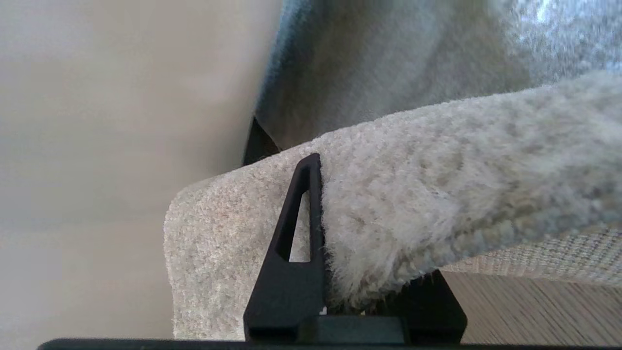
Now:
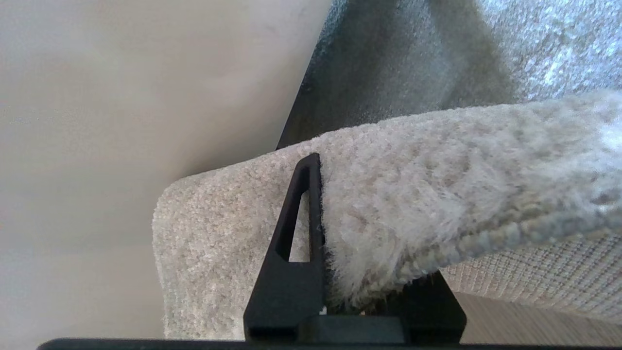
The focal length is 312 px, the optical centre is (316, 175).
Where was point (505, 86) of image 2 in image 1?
[494, 30]
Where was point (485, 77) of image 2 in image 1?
[473, 24]
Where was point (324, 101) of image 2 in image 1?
[307, 73]
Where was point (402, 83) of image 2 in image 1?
[386, 42]
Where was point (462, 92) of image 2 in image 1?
[449, 43]
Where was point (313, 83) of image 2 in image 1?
[294, 56]
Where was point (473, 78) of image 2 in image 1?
[460, 28]
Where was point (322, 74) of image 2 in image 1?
[303, 45]
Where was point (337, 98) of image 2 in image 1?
[320, 68]
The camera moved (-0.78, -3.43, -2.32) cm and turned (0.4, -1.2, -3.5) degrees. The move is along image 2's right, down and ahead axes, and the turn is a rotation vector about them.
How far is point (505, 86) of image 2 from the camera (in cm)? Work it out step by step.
Match in image 1: (494, 30)
Lens distortion: small
Without the rotation = (494, 30) rotated by (-0.4, 1.2, 3.5) degrees = (511, 42)
Parallax in y = 42 - 86 = -44 px
Pixels from centre = 42 - 175 = -133 px
Depth = (focal length × move down - pixels from centre × move ahead) / parallax = (312 × (-3.43) - (-133) × (-2.32)) / (-44) = (-1070.16 - 308.56) / (-44) = -1378.72 / (-44) = 31.3 cm
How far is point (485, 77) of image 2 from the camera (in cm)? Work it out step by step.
Match in image 1: (473, 24)
Lens distortion: small
Without the rotation = (473, 24) rotated by (-0.4, 1.2, 3.5) degrees = (490, 35)
Parallax in y = 35 - 77 = -42 px
Pixels from centre = 35 - 175 = -140 px
Depth = (focal length × move down - pixels from centre × move ahead) / parallax = (312 × (-3.43) - (-140) × (-2.32)) / (-42) = (-1070.16 - 324.8) / (-42) = -1394.96 / (-42) = 33.2 cm
